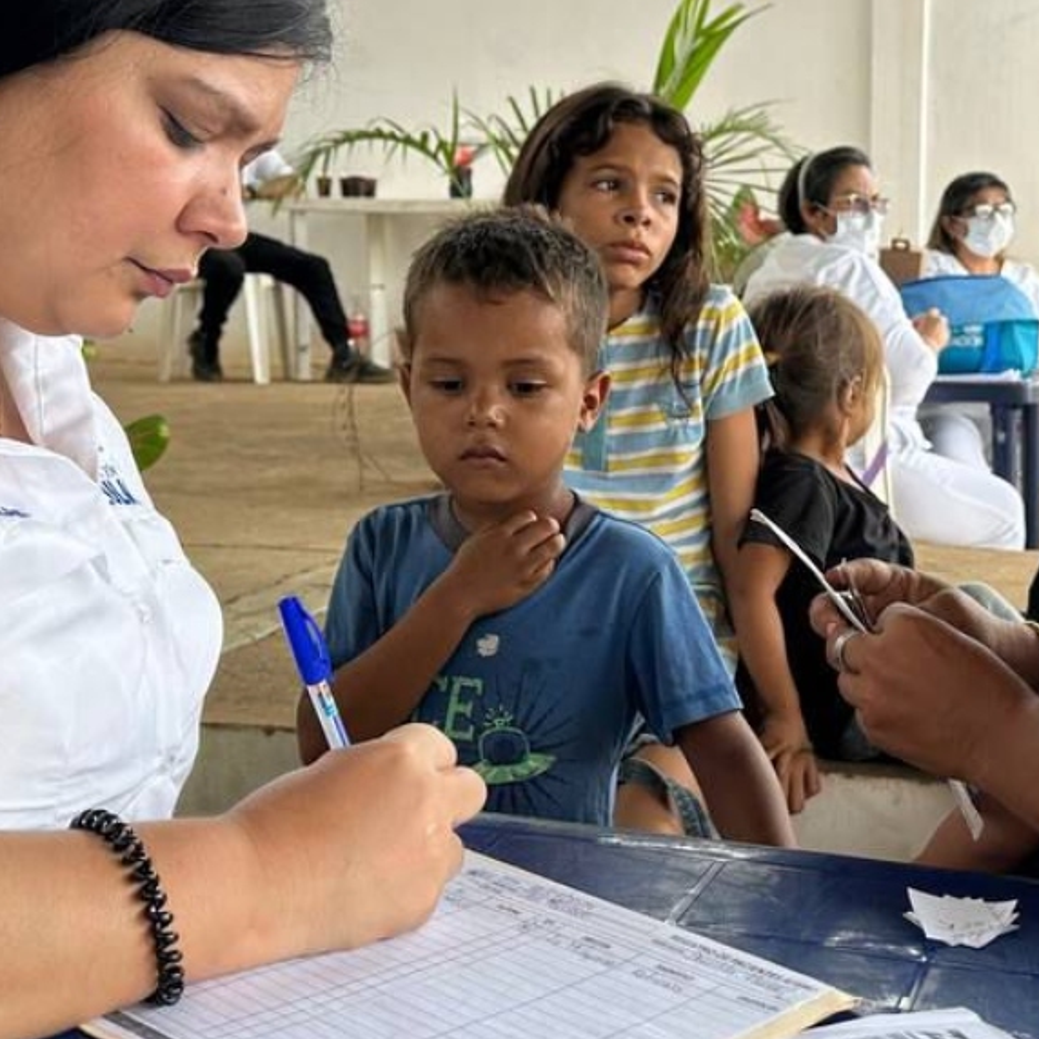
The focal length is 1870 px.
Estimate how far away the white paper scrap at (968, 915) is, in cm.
100.0
